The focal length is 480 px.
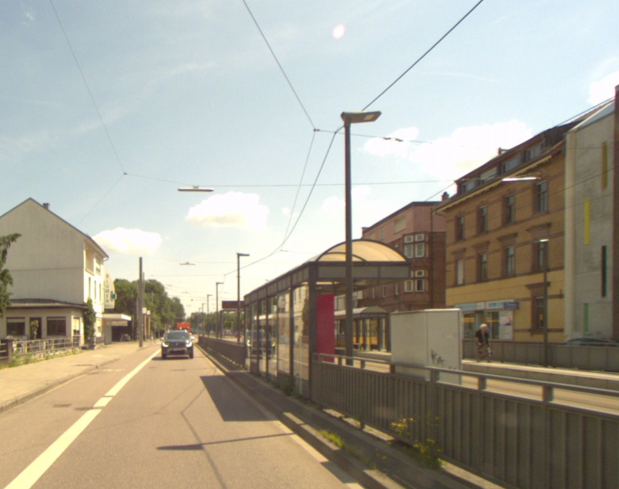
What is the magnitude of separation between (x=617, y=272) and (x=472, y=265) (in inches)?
529

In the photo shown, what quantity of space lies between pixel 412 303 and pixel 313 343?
151ft

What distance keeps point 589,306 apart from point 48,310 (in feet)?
117

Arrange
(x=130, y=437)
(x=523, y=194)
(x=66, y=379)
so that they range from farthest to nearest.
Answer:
(x=523, y=194), (x=66, y=379), (x=130, y=437)

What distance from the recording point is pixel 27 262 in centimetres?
4006

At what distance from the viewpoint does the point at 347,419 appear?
719cm

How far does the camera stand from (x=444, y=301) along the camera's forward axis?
178 feet

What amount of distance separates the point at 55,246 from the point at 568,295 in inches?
1498

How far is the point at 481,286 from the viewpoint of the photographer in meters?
43.3

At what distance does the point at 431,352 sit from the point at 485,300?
39.1m

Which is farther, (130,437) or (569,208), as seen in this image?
(569,208)

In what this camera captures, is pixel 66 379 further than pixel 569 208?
No

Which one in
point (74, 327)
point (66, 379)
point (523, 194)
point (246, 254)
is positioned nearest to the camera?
point (66, 379)

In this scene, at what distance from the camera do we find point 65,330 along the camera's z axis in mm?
38703

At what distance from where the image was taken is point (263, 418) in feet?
27.3

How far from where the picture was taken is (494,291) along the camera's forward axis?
1646 inches

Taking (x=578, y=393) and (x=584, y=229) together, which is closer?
(x=578, y=393)

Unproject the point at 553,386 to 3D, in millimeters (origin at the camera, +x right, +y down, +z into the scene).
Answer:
(6680, 4300, 16271)

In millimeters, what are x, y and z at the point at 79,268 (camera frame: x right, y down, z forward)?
(-20527, 1666, 40135)

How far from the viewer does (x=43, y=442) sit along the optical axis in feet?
20.3

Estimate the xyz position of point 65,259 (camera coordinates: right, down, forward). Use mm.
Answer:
(-21901, 828, 40263)

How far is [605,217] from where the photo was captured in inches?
1320

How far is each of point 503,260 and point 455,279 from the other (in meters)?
6.13
